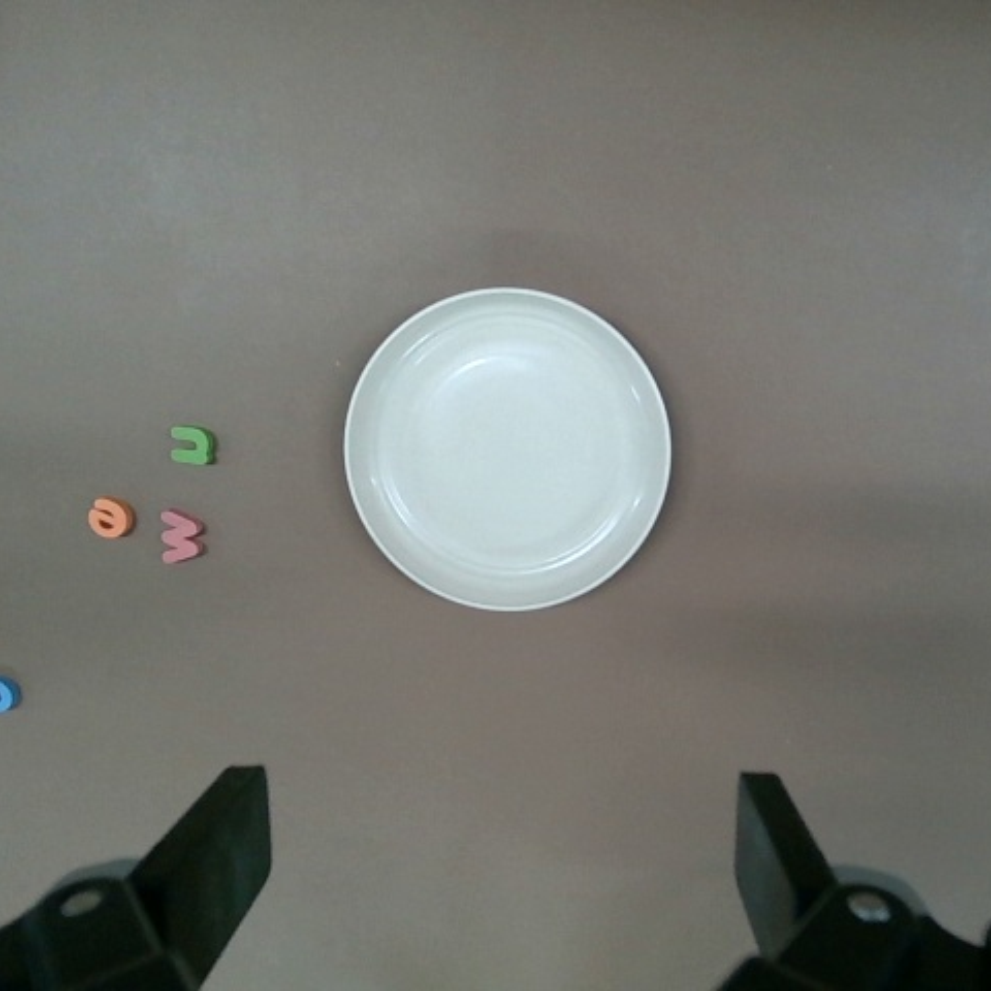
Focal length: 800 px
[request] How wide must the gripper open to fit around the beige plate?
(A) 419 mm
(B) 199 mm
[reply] (B)
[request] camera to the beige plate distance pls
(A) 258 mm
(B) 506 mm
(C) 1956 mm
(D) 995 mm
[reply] (B)
